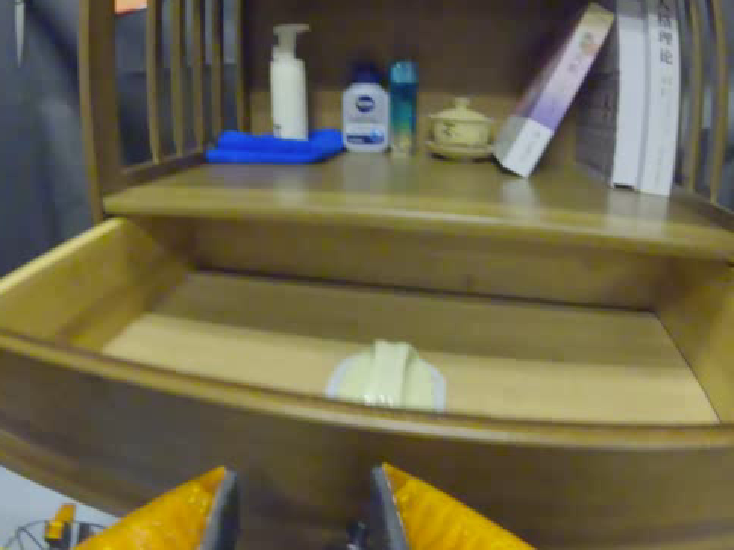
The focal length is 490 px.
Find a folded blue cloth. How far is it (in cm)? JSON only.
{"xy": [275, 146], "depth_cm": 53.4}
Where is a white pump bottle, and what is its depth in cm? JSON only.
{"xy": [288, 82], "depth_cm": 56.0}
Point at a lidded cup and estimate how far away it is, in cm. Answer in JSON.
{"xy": [460, 129], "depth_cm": 53.1}
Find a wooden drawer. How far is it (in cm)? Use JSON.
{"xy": [395, 447], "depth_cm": 13.6}
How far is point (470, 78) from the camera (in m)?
0.564
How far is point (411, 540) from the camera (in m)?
0.099
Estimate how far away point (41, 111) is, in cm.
101.0
